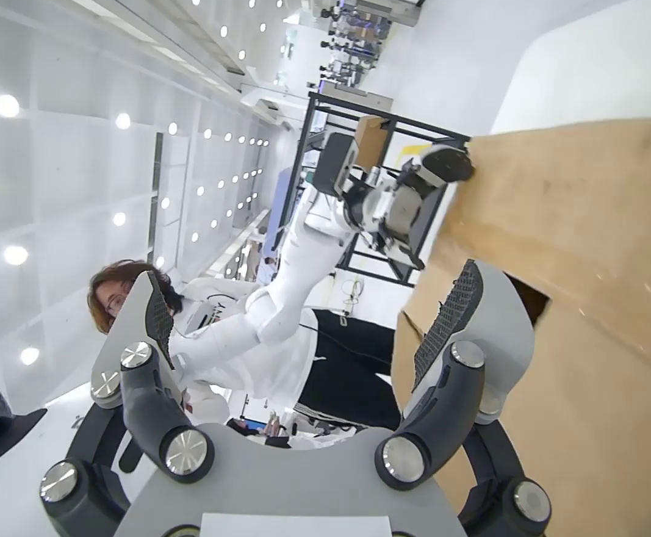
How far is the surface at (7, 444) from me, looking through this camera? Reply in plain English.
Looks like 33.8 centimetres.
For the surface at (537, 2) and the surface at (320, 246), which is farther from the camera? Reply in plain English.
That's the surface at (537, 2).
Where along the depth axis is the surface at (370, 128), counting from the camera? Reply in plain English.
Depth: 128.4 centimetres.
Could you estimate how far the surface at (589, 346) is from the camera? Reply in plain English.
I'd say 16.4 centimetres.
